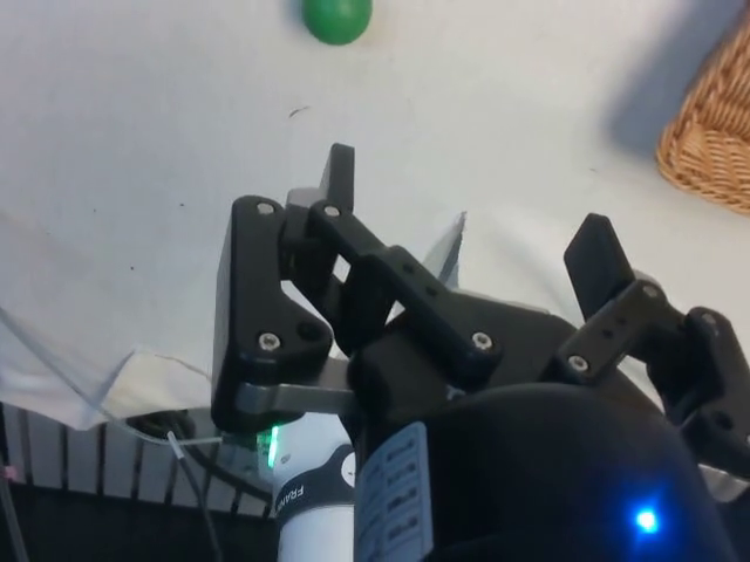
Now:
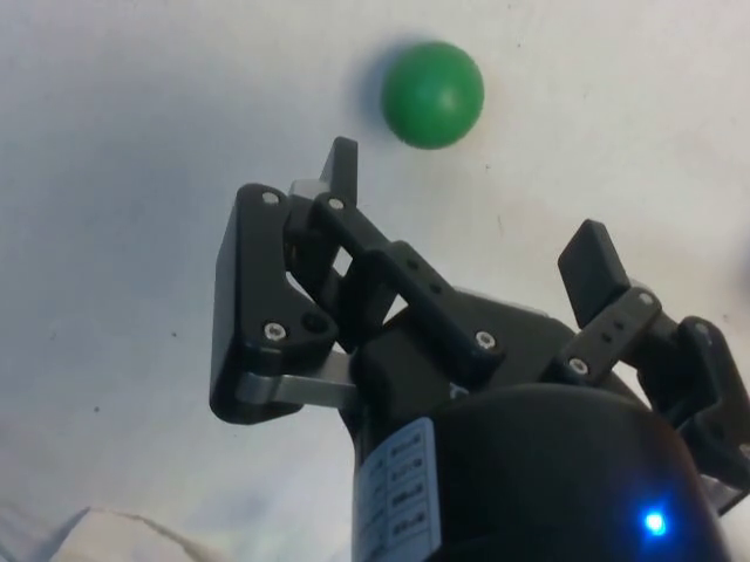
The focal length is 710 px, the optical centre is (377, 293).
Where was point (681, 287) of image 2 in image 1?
[552, 145]
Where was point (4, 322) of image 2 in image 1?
[56, 201]
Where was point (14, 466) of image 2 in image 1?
[74, 320]
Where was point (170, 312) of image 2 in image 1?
[174, 187]
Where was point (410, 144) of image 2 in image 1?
[326, 42]
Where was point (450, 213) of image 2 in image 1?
[368, 96]
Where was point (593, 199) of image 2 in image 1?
[472, 78]
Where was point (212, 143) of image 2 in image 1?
[189, 52]
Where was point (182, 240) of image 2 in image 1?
[176, 129]
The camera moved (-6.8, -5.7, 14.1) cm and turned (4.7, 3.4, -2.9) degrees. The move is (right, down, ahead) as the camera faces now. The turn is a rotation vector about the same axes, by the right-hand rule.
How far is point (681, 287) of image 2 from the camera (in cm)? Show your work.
In image 1: (552, 145)
Lens distortion: small
Without the rotation = (552, 145) rotated by (-4.7, -3.4, 2.9) degrees = (512, 214)
Parallax in x = 512 - 681 = -169 px
Pixels from centre = 512 - 377 = 135 px
Depth = (focal length × move right - pixels from centre × move ahead) / parallax = (710 × (-6.8) - 135 × 14.1) / (-169) = (-4828 - 1903.5) / (-169) = -6731.5 / (-169) = 39.8 cm
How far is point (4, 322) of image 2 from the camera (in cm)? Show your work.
In image 1: (56, 201)
Lens distortion: small
Without the rotation = (56, 201) rotated by (-4.7, -3.4, 2.9) degrees = (10, 240)
Parallax in y = 240 - 322 = -82 px
Pixels from centre = 240 - 293 = -53 px
Depth = (focal length × move down - pixels from centre × move ahead) / parallax = (710 × (-5.7) - (-53) × 14.1) / (-82) = (-4047 - (-747.3)) / (-82) = -3299.7 / (-82) = 40.2 cm
